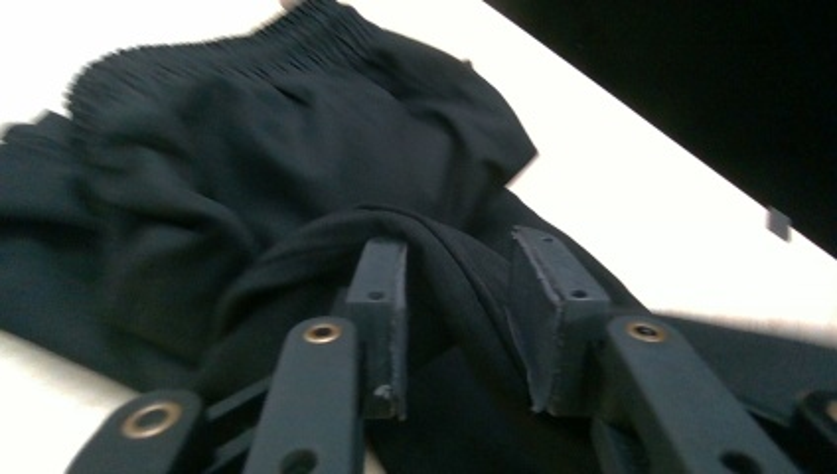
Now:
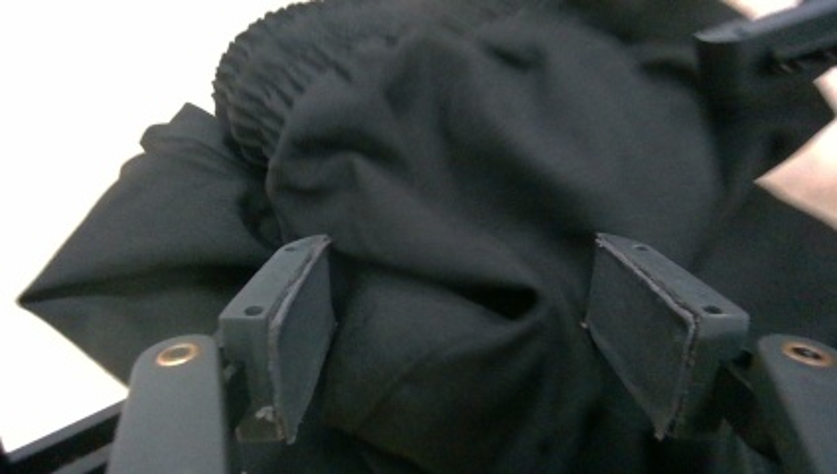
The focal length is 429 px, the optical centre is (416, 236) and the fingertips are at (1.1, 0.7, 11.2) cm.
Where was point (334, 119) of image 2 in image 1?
[138, 124]
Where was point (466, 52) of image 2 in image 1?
[255, 89]
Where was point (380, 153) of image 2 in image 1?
[169, 149]
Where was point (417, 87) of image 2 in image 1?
[208, 109]
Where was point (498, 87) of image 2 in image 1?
[274, 114]
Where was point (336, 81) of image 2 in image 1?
[145, 100]
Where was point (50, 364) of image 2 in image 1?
out of view
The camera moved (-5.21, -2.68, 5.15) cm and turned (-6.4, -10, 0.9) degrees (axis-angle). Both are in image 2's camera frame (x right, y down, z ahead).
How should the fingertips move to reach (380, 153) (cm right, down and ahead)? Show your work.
Same point in image 1: (169, 149)
Lens distortion: small
With the camera's turn undone = (169, 149) rotated by (6.4, 10, -0.9) degrees = (254, 110)
Disparity in x = 254 - 380 = -126 px
Pixels from centre = 254 - 416 = -162 px
Depth = (focal length × move right - pixels from centre × move ahead) / disparity = (429 × (-5.21) - (-162) × 5.15) / (-126) = (-2235.09 - (-834.3)) / (-126) = -1400.79 / (-126) = 11.1 cm
Right of the camera = (x - centre x) × depth / focal length = (380 - 416) × 11.1 / 429 = -0.9 cm
Down from the camera = (y - centre y) × depth / focal length = (153 - 236) × 11.1 / 429 = -2.1 cm
Offset = (right, down, depth) - fingertips = (-0.9, -2.1, 11.1) - (1.1, 0.7, 11.2) = (-2.0, -2.8, -0.1) cm
Between the fingers? no
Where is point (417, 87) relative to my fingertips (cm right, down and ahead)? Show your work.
Same point in image 1: (208, 109)
Lens distortion: small
With the camera's turn undone = (208, 109) rotated by (6.4, 10, -0.9) degrees = (286, 68)
Disparity in x = 286 - 417 = -131 px
Pixels from centre = 286 - 416 = -130 px
Depth = (focal length × move right - pixels from centre × move ahead) / disparity = (429 × (-5.21) - (-130) × 5.15) / (-131) = (-2235.09 - (-669.5)) / (-131) = -1565.59 / (-131) = 12.0 cm
Right of the camera = (x - centre x) × depth / focal length = (417 - 416) × 12.0 / 429 = 0.0 cm
Down from the camera = (y - centre y) × depth / focal length = (87 - 236) × 12.0 / 429 = -4.2 cm
Offset = (right, down, depth) - fingertips = (0.0, -4.2, 12.0) - (1.1, 0.7, 11.2) = (-1.1, -4.9, 0.8) cm
Between the fingers? no
